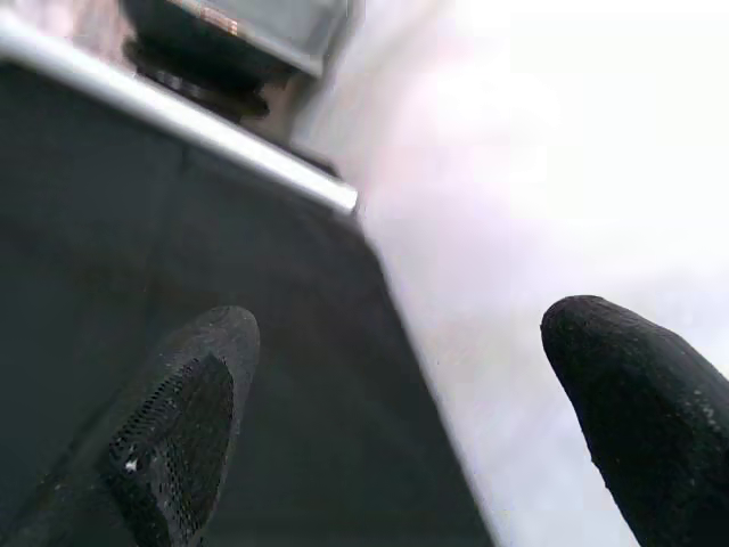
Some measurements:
1. Depth estimate for point column 366, row 264, please. [centimeters] No need to be exact. Reply in plain English.
The picture puts point column 366, row 264 at a depth of 60 centimeters.
2. Who's closer to the camera, point column 351, row 107 or point column 88, row 302? Reply in plain English.
Measured from the camera, the closer of point column 351, row 107 and point column 88, row 302 is point column 88, row 302.
3. I want the one farther from the camera, point column 366, row 391 or point column 51, row 349. Reply in plain English.
Seen from the camera, of point column 366, row 391 and point column 51, row 349 the further one is point column 366, row 391.
4. What depth would a depth sensor at the camera report for point column 415, row 484, in centimeters? No need to be exact. Reply in plain English.
Seen from the camera, point column 415, row 484 lies at a depth of 32 centimeters.
5. Range to point column 408, row 431, in centimeters? No need to be exact. Reply in plain English.
Point column 408, row 431 lies at roughly 36 centimeters from the camera.
